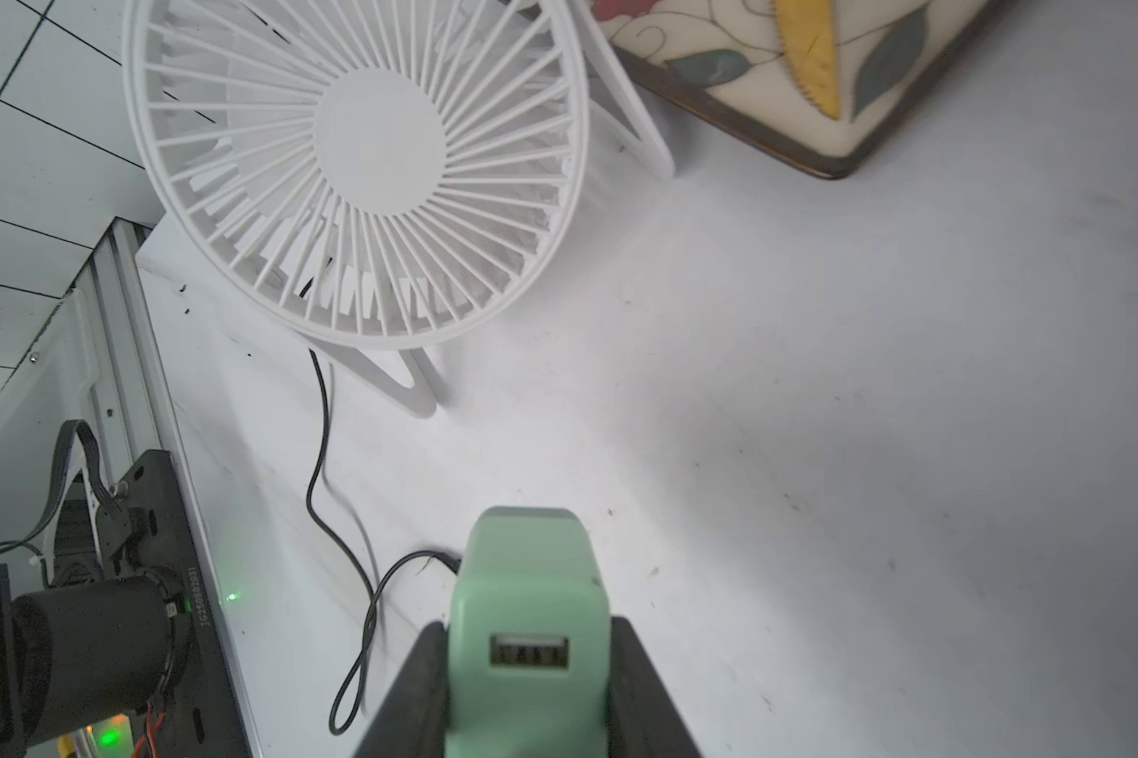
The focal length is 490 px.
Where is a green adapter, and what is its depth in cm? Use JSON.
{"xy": [527, 619], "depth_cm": 7.7}
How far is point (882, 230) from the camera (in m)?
0.162
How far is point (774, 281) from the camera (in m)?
0.174
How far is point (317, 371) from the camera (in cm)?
26.2
